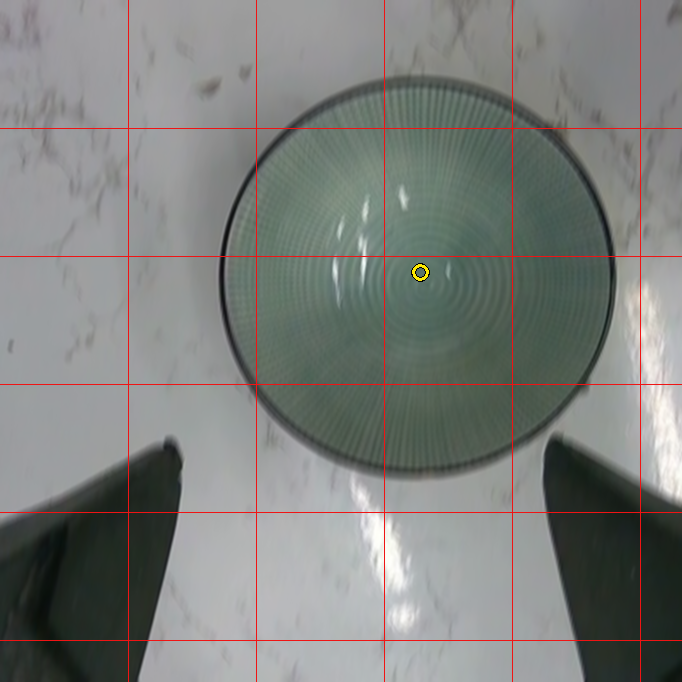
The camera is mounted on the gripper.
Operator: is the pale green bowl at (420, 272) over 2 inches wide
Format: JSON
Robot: {"value": true}
